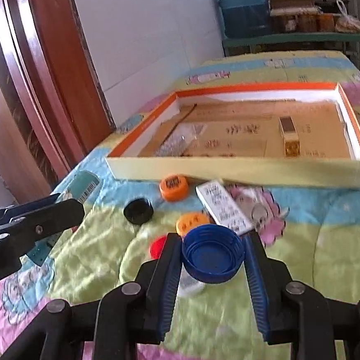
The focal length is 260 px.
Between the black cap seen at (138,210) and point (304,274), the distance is 16.7 centimeters.
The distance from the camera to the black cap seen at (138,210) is 25.6 centimeters.
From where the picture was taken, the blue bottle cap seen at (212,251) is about 12.0 centimeters away.
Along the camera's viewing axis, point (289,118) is 29.7 centimeters out.
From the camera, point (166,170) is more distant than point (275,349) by 16.0 centimeters.
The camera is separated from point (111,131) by 48.7 centimeters.
